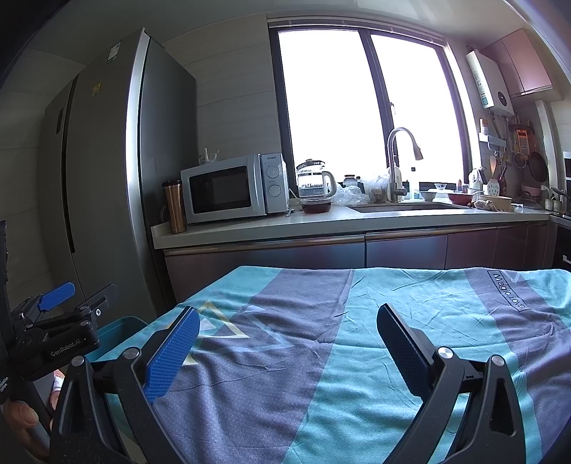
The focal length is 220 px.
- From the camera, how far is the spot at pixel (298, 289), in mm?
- Depth: 423 mm.
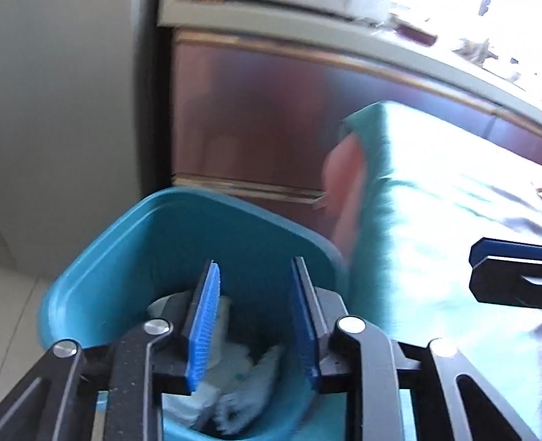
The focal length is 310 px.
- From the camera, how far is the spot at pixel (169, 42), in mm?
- Depth: 494 mm.
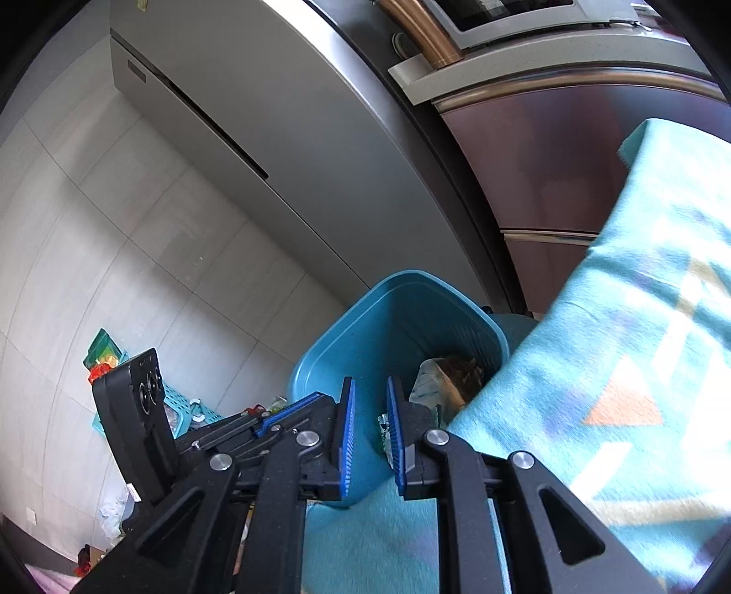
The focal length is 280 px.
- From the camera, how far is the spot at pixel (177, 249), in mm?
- Depth: 974 mm.
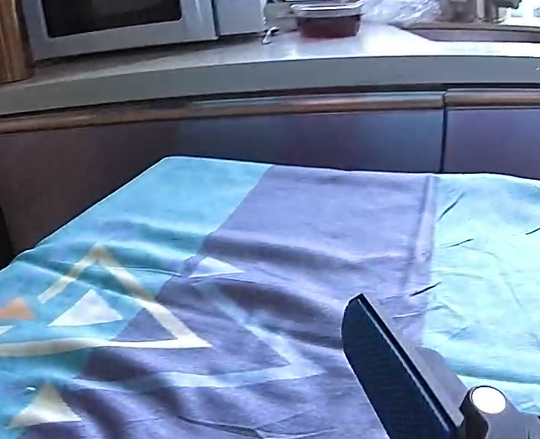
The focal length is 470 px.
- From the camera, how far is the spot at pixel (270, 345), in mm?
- Depth: 259 mm.
